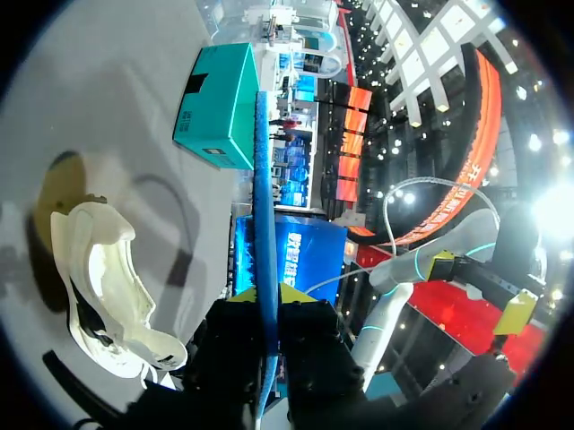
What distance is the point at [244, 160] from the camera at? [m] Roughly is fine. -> 0.6
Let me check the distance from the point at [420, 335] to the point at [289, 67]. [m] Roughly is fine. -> 8.8
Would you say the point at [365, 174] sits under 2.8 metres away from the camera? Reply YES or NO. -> NO
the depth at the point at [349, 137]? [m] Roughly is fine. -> 6.5
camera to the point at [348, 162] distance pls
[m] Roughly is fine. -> 6.6
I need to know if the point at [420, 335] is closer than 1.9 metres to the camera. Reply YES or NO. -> NO
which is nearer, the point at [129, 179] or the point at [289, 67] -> point at [129, 179]
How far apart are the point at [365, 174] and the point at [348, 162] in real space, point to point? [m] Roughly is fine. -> 0.8
